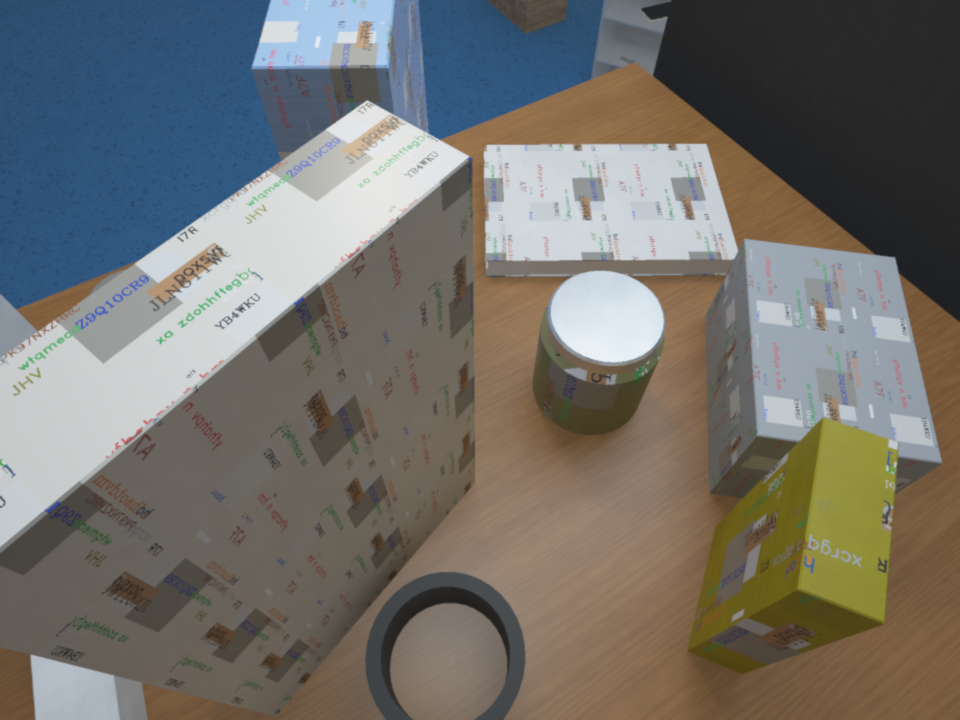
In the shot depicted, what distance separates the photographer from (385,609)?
1.284ft

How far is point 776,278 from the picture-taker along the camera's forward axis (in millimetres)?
464

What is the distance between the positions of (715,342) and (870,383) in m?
0.126

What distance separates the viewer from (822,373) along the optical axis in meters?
0.421

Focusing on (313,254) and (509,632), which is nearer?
(313,254)

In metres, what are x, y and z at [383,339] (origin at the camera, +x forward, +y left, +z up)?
(0.247, 0.037, 0.008)

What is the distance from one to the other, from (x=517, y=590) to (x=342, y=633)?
4.70 inches

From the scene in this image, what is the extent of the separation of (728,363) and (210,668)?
385 mm

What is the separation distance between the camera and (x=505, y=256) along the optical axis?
1.889ft

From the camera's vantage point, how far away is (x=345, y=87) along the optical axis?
0.900ft

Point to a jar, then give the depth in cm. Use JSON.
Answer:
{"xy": [597, 351], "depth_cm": 42.4}

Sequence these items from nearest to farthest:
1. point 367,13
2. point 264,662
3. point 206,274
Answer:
1. point 206,274
2. point 367,13
3. point 264,662

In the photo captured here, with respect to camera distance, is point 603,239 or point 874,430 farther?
point 603,239

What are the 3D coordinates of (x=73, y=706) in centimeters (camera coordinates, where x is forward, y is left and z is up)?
(37.1, 23.4, -20.0)

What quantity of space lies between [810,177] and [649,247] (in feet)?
0.808

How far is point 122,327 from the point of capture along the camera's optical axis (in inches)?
7.33

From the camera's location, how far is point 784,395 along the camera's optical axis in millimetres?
412

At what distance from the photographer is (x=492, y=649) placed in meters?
0.424
